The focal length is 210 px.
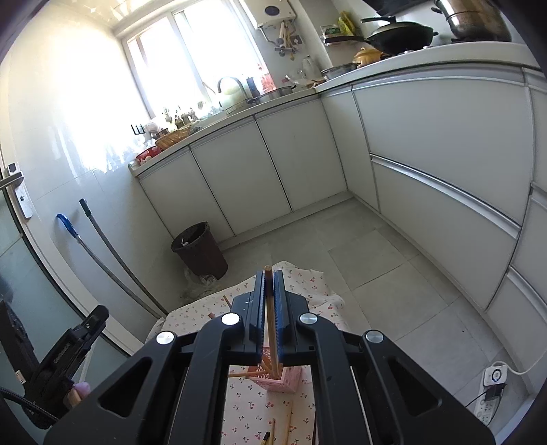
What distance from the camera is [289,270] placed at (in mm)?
648

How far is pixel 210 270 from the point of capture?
44.48 inches

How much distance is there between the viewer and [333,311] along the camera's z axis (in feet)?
1.53

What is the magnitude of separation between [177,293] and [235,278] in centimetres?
35.8

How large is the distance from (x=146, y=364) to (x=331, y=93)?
113.6cm

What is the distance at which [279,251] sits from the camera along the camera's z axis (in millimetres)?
1208

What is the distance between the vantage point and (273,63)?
131.2 centimetres

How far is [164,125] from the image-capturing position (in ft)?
4.79

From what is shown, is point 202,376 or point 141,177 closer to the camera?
point 202,376

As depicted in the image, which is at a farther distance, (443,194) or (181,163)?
(181,163)

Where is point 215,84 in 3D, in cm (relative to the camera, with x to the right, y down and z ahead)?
(-44.1, -115.6, 140.1)

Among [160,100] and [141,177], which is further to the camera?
[160,100]

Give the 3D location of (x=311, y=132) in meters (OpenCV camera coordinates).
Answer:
(0.240, -0.537, 1.115)

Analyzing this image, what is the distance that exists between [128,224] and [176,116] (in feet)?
3.42

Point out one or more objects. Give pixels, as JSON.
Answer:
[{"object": "black cable", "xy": [27, 403]}]

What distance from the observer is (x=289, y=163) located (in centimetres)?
118.8

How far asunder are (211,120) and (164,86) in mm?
604

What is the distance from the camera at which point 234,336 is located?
0.07 metres
